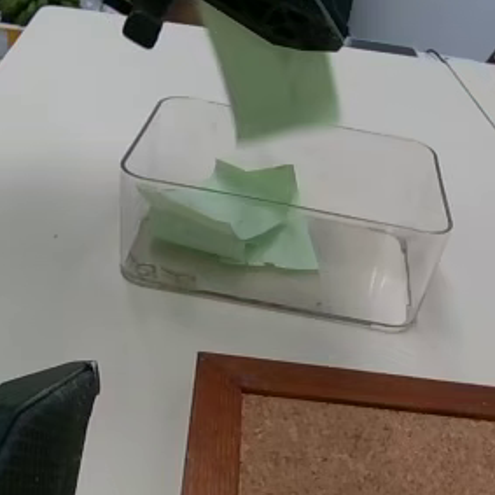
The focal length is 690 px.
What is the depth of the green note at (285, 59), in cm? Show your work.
Actual span ~ 4.4 cm
Opposite edges: (223, 71), (324, 52)
Span in pixels = sqrt((324 - 223)**2 + (71 - 52)**2) = 103 px
Distance from the camera = focal length * actual span / span in pixels = 690 * 4.4 / 103 = 29.5 cm
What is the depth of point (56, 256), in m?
0.322
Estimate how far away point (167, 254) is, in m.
0.326
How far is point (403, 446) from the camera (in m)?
0.248
